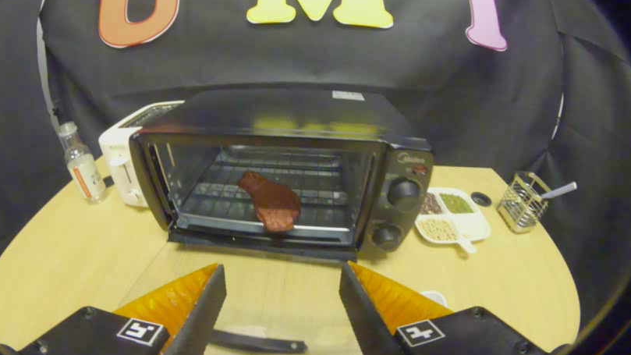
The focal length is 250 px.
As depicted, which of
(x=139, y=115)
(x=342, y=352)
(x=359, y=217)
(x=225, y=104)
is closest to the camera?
(x=342, y=352)

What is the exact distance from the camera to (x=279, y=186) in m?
0.361

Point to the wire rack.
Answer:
(311, 186)

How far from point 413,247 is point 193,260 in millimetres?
334

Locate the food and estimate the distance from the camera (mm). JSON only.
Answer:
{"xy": [271, 200], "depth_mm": 336}

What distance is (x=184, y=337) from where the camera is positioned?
0.218 ft

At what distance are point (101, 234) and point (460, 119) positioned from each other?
91.7 cm

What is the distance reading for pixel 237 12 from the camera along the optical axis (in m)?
0.453

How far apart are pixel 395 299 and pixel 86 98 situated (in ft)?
2.873

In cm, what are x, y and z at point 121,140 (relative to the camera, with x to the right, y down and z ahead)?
(-29.8, -6.4, 29.8)

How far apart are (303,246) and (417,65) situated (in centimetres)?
56.1

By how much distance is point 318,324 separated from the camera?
0.242 m

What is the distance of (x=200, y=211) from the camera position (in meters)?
0.335

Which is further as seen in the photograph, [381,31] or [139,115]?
[381,31]

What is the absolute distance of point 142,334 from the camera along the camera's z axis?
0.175ft

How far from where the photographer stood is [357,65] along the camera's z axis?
54.6 centimetres

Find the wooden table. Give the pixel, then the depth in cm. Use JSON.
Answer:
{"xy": [93, 268], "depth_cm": 24.6}

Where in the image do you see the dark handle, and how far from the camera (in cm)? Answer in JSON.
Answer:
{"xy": [257, 342], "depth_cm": 20.5}

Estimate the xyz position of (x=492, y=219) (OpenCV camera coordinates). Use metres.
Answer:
(0.368, 0.101, 0.412)

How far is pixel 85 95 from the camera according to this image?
46.7cm

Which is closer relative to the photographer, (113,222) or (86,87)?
(113,222)
